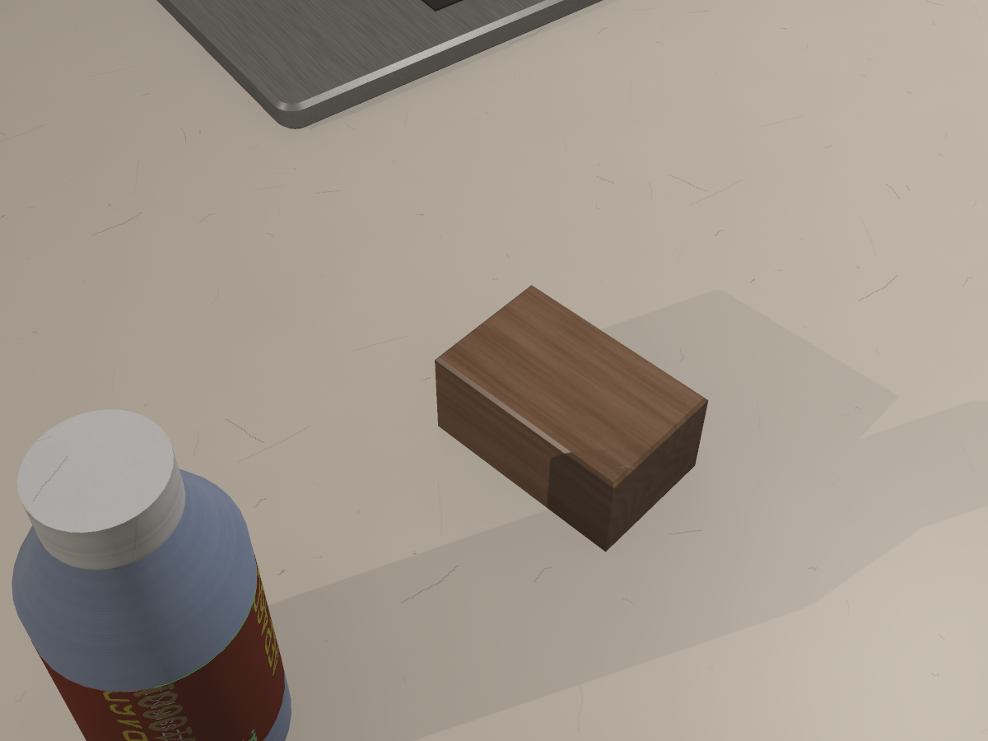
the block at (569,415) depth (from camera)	14.0 inches
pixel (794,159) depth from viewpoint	18.9 inches
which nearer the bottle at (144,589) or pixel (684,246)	The bottle at (144,589)
